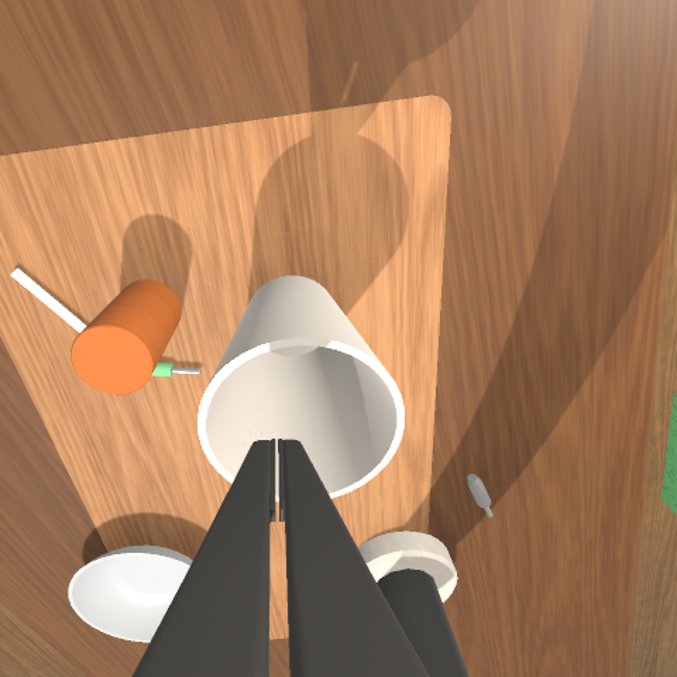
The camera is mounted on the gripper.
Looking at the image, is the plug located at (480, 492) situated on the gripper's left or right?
right
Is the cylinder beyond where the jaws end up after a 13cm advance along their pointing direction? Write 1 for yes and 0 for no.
0
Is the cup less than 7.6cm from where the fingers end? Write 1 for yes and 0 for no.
0
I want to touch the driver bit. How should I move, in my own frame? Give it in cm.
13.0 left, 1.0 up, 12.3 forward
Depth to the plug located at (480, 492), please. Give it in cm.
29.9
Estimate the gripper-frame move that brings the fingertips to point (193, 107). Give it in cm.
3.8 left, 10.6 up, 12.1 forward
